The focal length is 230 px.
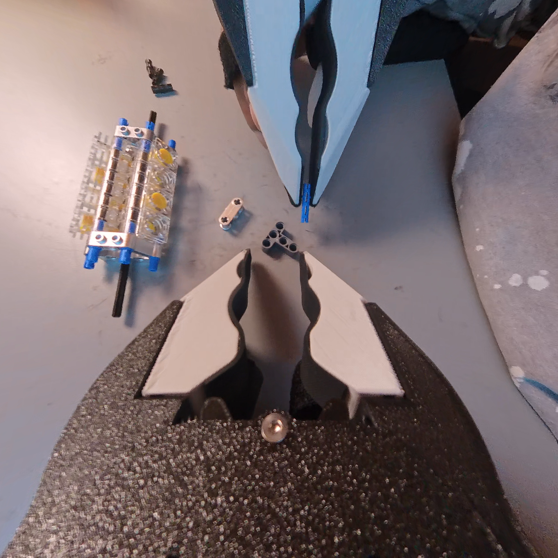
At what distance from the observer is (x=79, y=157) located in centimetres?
16.4

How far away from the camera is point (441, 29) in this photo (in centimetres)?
22.4

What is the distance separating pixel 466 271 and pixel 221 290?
182 millimetres

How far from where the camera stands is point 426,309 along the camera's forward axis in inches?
6.45

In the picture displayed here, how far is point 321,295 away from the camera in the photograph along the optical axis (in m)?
0.10

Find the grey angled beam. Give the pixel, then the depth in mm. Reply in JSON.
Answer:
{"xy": [279, 239], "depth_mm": 159}

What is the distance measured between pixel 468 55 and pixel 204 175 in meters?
0.33

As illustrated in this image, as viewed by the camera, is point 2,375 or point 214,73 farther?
point 214,73

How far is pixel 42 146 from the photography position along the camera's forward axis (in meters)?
0.16

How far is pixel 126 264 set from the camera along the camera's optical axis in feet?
0.42

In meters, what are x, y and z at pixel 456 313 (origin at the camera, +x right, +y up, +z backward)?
(0.126, -0.024, -0.166)

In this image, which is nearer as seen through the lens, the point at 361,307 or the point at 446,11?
the point at 361,307

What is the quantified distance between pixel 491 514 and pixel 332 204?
0.17 meters

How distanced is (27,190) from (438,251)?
290 mm

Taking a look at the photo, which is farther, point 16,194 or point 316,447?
point 16,194

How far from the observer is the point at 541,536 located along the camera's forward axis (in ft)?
0.43

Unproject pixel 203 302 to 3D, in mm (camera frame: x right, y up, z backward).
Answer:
(-31, -10, -95)

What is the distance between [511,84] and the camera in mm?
166
